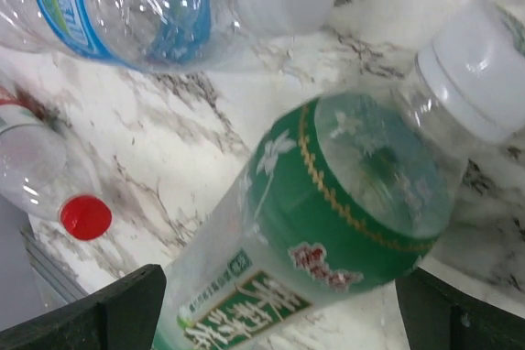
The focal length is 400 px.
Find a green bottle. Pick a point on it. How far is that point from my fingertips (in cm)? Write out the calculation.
Where the fingertips would meet: at (277, 271), depth ≈ 14.9 cm
Green bottle: at (326, 222), depth ≈ 10.3 cm
Ahead = object depth - fingertip depth = 10.3 - 14.9 = -4.6 cm
Right of the fingertips ≈ 1.5 cm
Down from the fingertips ≈ -1.8 cm
Straight-line distance = sqrt(ahead^2 + right^2 + down^2) = sqrt((-4.6)^2 + 1.5^2 + (-1.8)^2) = 5.2 cm
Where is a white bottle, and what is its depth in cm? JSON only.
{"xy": [32, 169], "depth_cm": 30.4}
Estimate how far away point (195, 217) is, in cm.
26.0
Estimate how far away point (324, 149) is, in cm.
10.2
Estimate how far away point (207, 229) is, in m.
0.156
